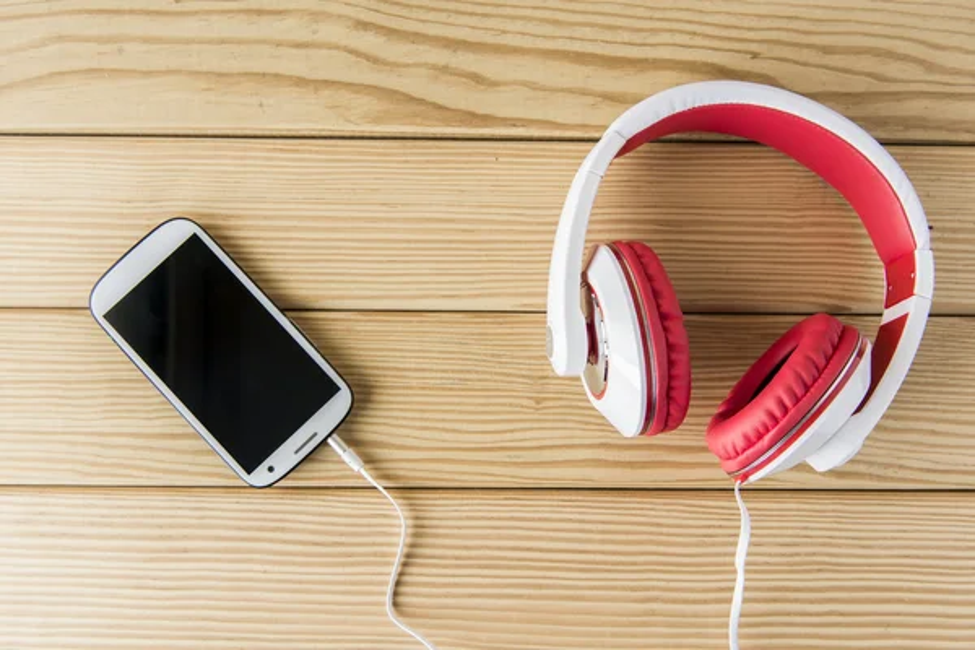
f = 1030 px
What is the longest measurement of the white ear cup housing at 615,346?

9.0 centimeters

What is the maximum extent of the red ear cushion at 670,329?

8.4 centimeters

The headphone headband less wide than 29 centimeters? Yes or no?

Yes

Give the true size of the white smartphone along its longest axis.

14.2 centimeters

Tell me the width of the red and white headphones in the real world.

18.6 centimeters

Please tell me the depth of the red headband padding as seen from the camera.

51.4 centimeters

